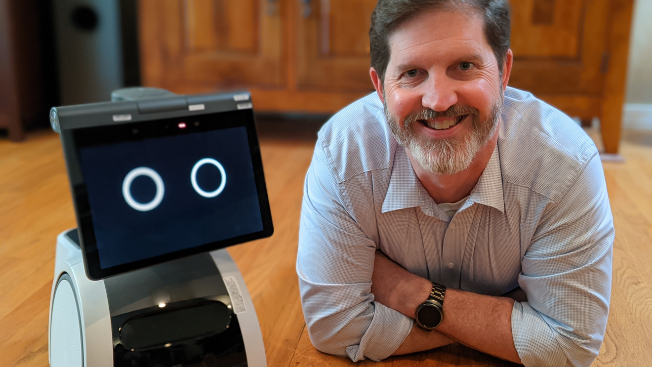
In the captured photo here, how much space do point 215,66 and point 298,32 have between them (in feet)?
1.25

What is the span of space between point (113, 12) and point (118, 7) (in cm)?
7

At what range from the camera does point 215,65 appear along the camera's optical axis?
2455mm

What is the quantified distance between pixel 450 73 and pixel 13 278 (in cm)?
109

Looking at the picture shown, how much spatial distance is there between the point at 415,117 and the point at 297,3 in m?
1.52

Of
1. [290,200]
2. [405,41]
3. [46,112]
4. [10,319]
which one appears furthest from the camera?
[46,112]

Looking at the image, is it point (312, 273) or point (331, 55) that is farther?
point (331, 55)

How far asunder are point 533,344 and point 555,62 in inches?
60.7

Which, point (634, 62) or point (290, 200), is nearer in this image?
point (290, 200)

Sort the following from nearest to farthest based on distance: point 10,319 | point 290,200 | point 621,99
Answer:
point 10,319 < point 290,200 < point 621,99

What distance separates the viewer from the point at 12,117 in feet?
8.02

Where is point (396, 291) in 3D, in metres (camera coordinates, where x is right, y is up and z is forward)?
(0.13, -0.19, 1.06)

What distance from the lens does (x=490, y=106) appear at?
37.6 inches

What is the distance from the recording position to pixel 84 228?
77 centimetres

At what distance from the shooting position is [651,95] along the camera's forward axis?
2783 millimetres

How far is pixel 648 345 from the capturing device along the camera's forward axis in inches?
44.1

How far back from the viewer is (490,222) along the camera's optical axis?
100 centimetres

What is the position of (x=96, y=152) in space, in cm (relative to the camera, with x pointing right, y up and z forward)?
(-30, 4, 77)

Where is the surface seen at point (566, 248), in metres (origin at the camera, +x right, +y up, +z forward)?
(0.39, -0.10, 0.94)

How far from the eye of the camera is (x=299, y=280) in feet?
3.53

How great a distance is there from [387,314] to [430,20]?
1.65 ft

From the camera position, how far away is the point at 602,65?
2219mm

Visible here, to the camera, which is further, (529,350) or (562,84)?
(562,84)
